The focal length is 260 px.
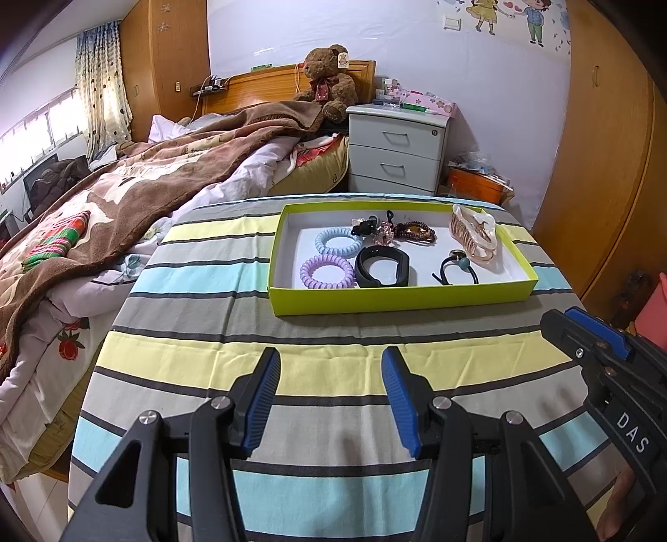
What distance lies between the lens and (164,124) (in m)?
1.310

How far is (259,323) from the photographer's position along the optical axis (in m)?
0.217

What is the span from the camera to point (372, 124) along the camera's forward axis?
857 millimetres

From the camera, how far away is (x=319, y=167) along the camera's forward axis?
90.6cm

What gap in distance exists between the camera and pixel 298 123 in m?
0.927

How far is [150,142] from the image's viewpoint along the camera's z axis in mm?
1352

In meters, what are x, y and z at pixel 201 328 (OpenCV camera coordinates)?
(-0.117, 0.038, 0.212)

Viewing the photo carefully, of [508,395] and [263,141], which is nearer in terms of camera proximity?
[508,395]

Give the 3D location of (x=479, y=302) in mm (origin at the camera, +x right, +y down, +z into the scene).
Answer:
(148, 16, 224)

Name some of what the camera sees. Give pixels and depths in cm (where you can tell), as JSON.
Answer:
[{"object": "blue coil tie", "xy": [337, 241]}, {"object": "purple coil tie", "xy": [327, 271]}, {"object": "striped cloth", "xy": [333, 333], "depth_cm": 21.0}, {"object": "black band", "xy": [382, 271]}, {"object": "teal bead", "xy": [463, 264], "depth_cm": 25.8}, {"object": "lime-green tray", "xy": [399, 298], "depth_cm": 21.0}]

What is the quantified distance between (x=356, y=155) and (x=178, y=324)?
1.003 m

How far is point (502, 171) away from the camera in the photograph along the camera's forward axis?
1.055 m

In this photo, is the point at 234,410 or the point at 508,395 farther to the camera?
the point at 508,395

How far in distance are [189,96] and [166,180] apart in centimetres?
153.8

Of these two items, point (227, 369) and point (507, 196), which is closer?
point (227, 369)

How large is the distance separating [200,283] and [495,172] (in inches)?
57.21

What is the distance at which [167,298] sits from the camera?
238mm

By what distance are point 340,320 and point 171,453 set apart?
174 millimetres
